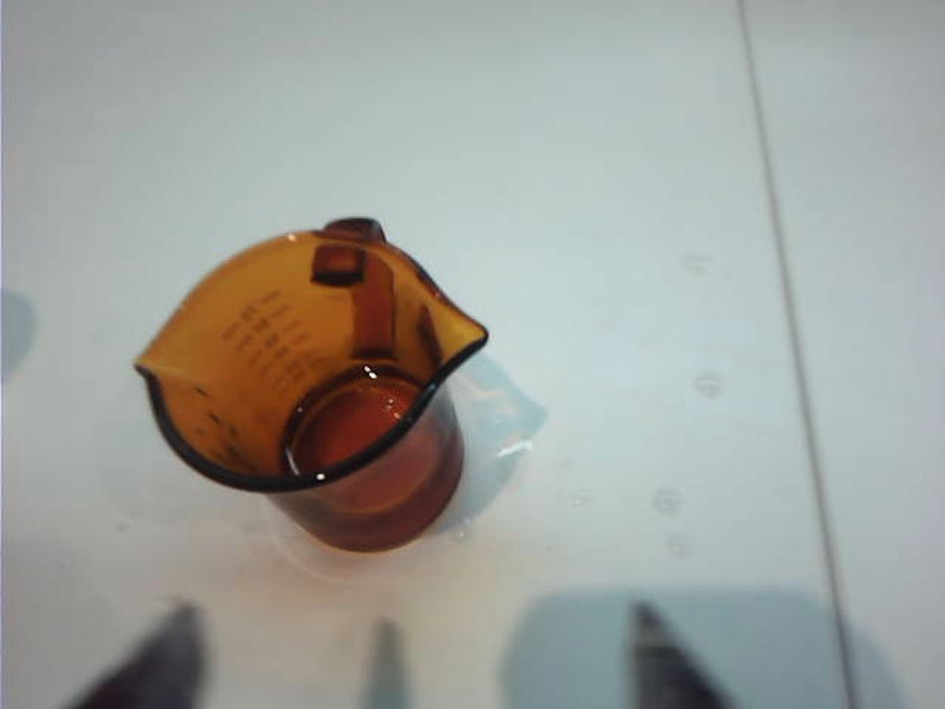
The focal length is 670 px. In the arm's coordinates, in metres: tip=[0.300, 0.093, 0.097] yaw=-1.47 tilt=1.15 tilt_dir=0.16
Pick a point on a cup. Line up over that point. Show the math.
Cup: at (318, 398)
Going straight down, the gripper lands at: (480, 691)
Offset right in the picture ~ -0.044 m
Offset up in the picture ~ 0.070 m
Picture right, in the arm's axes = (cos(yaw), sin(yaw)) = (cos(-1.47), sin(-1.47)) = (0.101, -0.995)
Picture up, in the arm's axes = (-sin(yaw), cos(yaw)) = (0.995, 0.101)
Move = offset right * picture right + offset up * picture up = -0.044 * (0.101, -0.995) + 0.070 * (0.995, 0.101) = (0.065, 0.051) m
Goal = tip + move = (0.300, 0.093) + (0.065, 0.051) = (0.365, 0.144) m
Length of the move = sqrt(0.065**2 + 0.051**2) = 0.083 m
Lined up before the move (within 0.02 m)? 0.083 >= 0.02, so no
